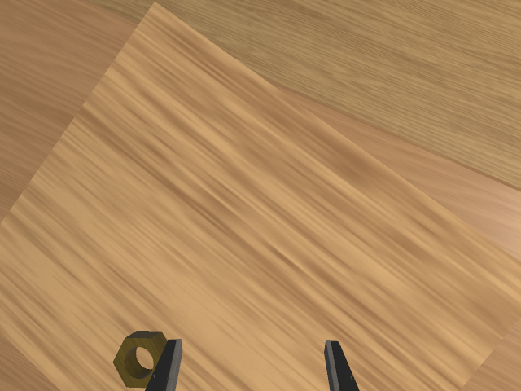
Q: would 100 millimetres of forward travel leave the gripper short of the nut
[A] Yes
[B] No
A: B
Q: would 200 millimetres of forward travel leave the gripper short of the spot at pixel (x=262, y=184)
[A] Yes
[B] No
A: B
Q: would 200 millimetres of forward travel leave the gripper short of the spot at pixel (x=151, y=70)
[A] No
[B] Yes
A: A
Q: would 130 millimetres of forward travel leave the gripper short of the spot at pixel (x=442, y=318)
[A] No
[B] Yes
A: A
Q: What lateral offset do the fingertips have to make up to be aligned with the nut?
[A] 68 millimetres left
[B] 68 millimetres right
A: A
